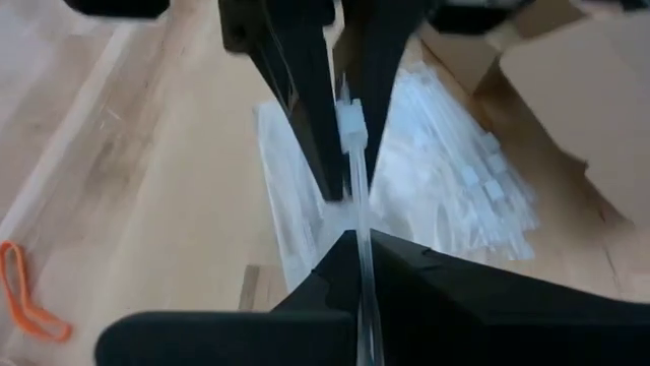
in-hand camera vertical offset from the gripper axis to the cardboard box seen at (576,71):
1.9 inches up
remaining gripper advance to the cardboard box seen at (576,71):
6.4 inches
side shift to align with the cardboard box seen at (576,71):
6.9 inches right
